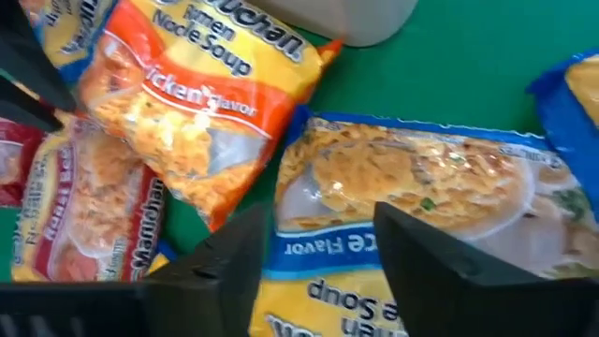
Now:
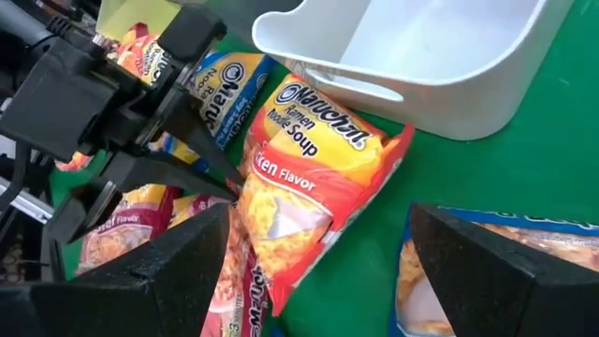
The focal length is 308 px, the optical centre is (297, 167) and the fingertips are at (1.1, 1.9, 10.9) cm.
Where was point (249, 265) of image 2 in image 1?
[139, 201]
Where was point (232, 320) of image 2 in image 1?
[109, 266]
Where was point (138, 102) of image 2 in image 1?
out of view
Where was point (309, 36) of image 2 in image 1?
out of view
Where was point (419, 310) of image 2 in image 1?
[289, 209]
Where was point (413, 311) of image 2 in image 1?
[284, 211]
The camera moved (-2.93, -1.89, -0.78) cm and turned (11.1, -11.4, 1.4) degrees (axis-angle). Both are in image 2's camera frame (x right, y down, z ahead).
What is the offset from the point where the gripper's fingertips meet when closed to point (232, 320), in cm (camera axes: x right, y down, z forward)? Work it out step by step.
Match in image 1: (109, 266)
Lens distortion: small
Without the rotation = (109, 266) rotated by (-11.1, 11.4, -1.4) degrees = (177, 328)
Parallax in x = 177 - 232 = -55 px
Pixels from centre = 177 - 297 = -120 px
Depth = (focal length * move right - pixels from centre * move ahead) / parallax = (308 * (-2.93) - (-120) * (-0.78)) / (-55) = (-902.44 - 93.6) / (-55) = -996.04 / (-55) = 18.1 cm
Right of the camera = (x - centre x) * depth / focal length = (232 - 297) * 18.1 / 308 = -3.8 cm
Down from the camera = (y - centre y) * depth / focal length = (320 - 167) * 18.1 / 308 = 9.0 cm
Offset = (right, down, depth) - fingertips = (-3.8, 9.0, 18.1) - (1.1, 1.9, 10.9) = (-4.9, 7.1, 7.2) cm
Would the fingertips close on that exact spot? no
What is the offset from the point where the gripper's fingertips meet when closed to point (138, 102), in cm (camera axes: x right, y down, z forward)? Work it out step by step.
Match in image 1: out of view, so can't triangulate
Depth ≈ 20.4 cm
Right of the camera = (x - centre x) * depth / focal length = (138 - 297) * 20.4 / 308 = -10.5 cm
Down from the camera = (y - centre y) * depth / focal length = (102 - 167) * 20.4 / 308 = -4.3 cm
Offset = (right, down, depth) - fingertips = (-10.5, -4.3, 20.4) - (1.1, 1.9, 10.9) = (-11.6, -6.2, 9.5) cm
Would the fingertips close on that exact spot? no
